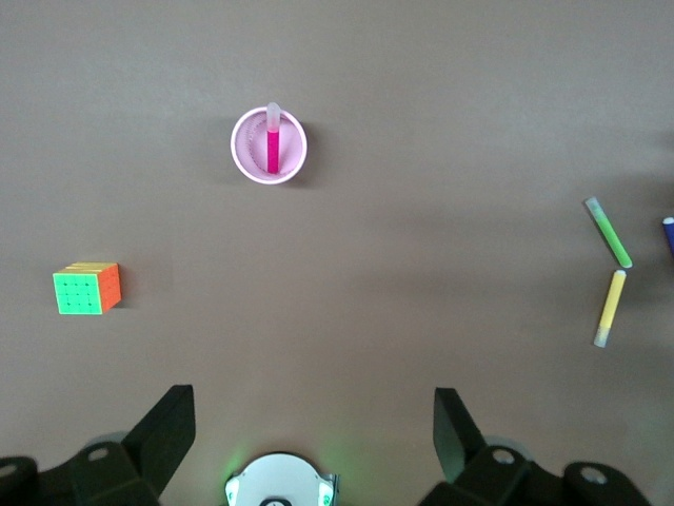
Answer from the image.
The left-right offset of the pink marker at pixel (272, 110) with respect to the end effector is 6.7 cm left.
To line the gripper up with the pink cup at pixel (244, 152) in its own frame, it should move 11.8 cm left and 16.9 cm up.
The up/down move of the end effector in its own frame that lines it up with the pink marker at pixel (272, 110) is 20.1 cm up.
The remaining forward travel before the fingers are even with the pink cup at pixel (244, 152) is 39.6 cm.
